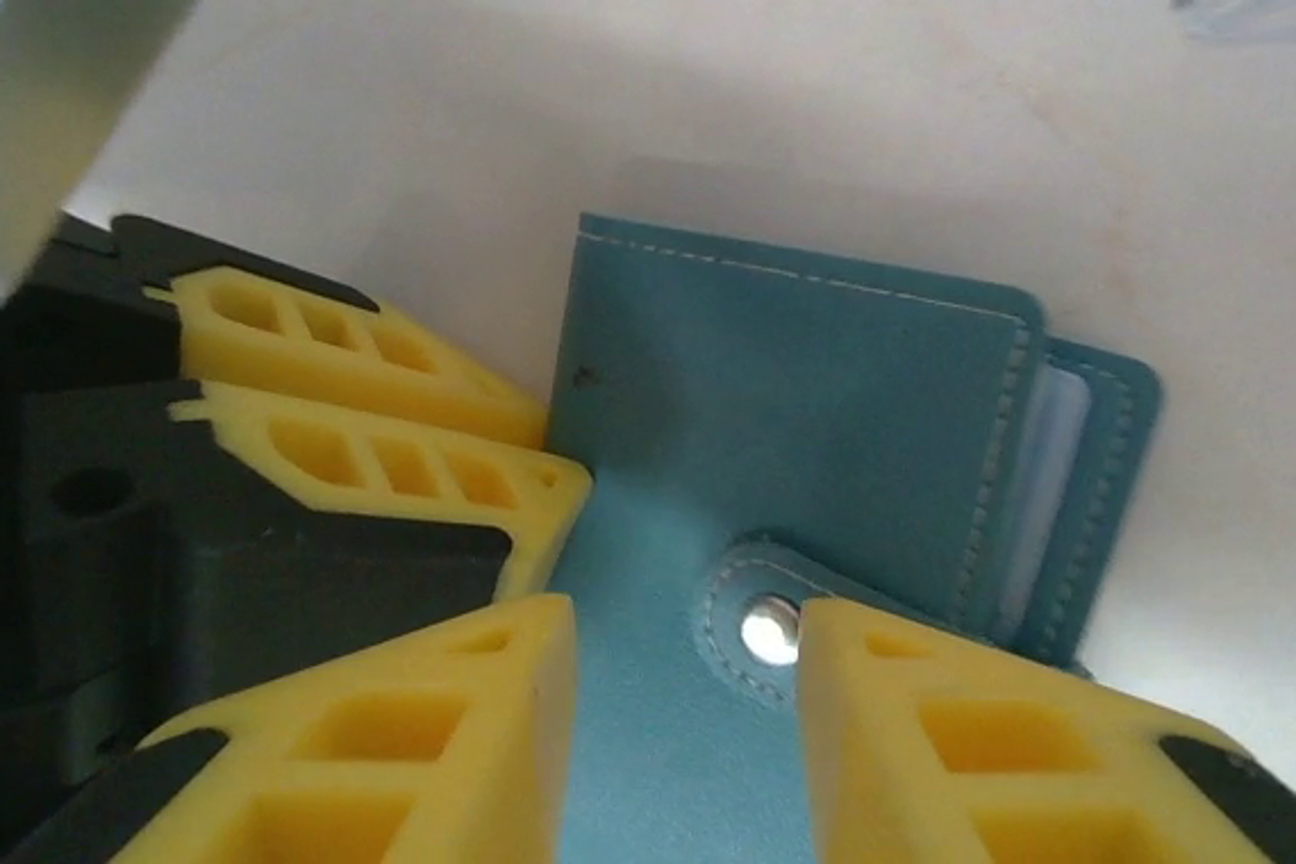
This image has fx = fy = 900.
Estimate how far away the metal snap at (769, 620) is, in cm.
13.0
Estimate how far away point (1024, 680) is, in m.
0.07
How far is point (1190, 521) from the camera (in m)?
0.12
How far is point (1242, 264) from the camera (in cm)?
11.9
